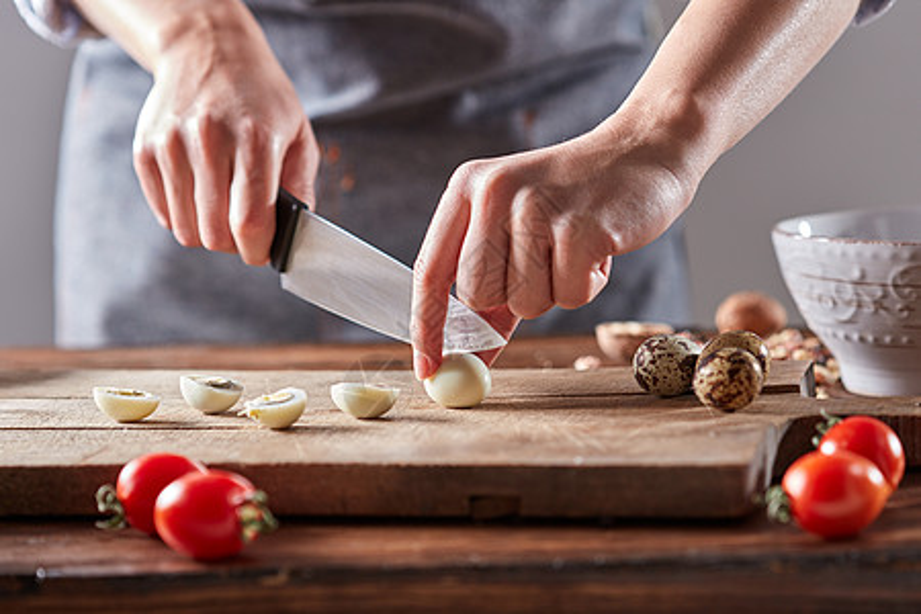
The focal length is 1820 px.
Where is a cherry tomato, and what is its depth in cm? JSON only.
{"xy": [211, 514], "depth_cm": 68.7}
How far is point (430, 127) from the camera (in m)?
1.156
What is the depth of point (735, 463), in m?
0.724
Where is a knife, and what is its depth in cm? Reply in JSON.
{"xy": [359, 279], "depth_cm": 90.1}
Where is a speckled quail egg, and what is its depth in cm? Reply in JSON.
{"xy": [666, 365], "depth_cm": 84.1}
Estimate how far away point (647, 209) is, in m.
0.817
